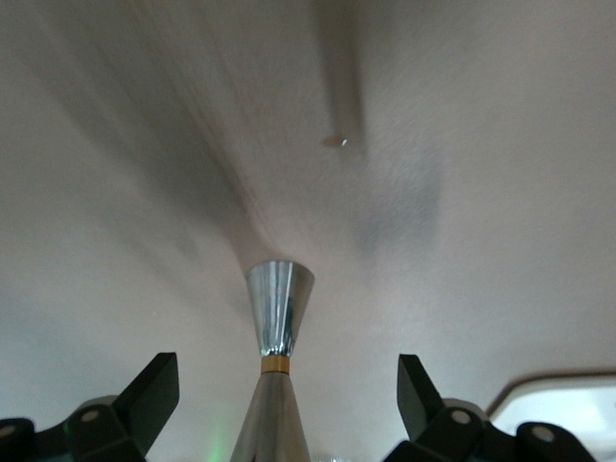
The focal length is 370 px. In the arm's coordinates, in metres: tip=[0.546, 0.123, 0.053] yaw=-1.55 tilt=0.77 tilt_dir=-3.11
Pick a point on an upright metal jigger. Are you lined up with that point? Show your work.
Upright metal jigger: at (277, 318)
Spot straight below the gripper: (287, 376)
Gap right in the picture ≈ -0.006 m
Gap up in the picture ≈ -0.011 m (measured in the arm's xy plane; from this camera angle, the point appears above the landing spot)
Picture right, in the arm's axes = (cos(yaw), sin(yaw)) = (cos(-1.55), sin(-1.55)) = (0.021, -1.000)
Picture up, in the arm's axes = (-sin(yaw), cos(yaw)) = (1.000, 0.021)
Move = gap right · picture right + gap up · picture up = -0.006 · (0.021, -1.000) + (-0.011) · (1.000, 0.021) = (-0.011, 0.006) m
New position = tip + move = (0.546, 0.123) + (-0.011, 0.006) = (0.535, 0.129) m
Distance to move = √((-0.011)² + 0.006²) = 0.013 m
Lined up (within 0.02 m)? 0.013 < 0.02, so yes
